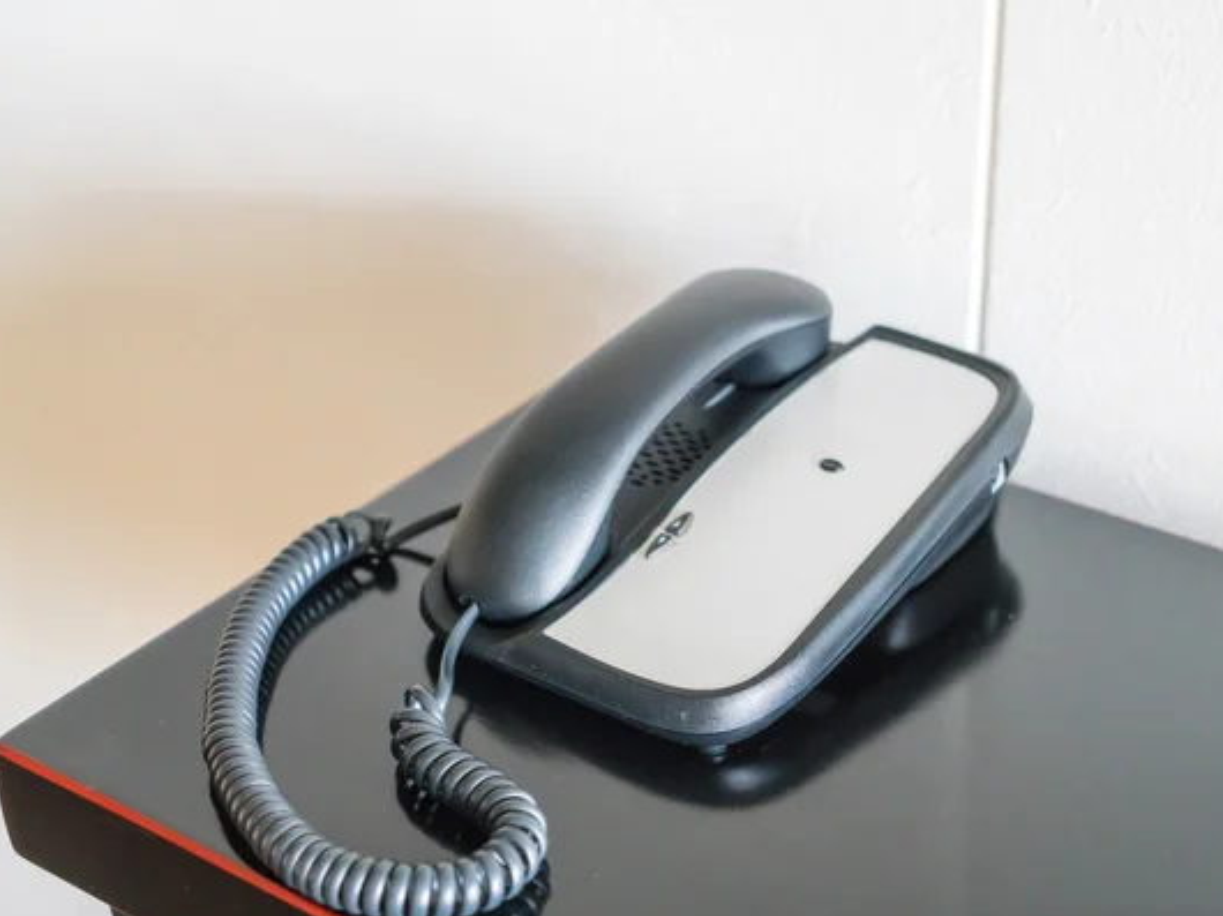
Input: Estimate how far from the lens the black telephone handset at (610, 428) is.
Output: about 904 mm
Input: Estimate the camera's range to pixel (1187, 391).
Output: about 1017 mm
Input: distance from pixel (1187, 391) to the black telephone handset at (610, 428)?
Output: about 259 mm
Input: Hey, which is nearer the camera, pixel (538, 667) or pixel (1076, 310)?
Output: pixel (538, 667)
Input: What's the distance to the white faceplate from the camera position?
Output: about 926 mm
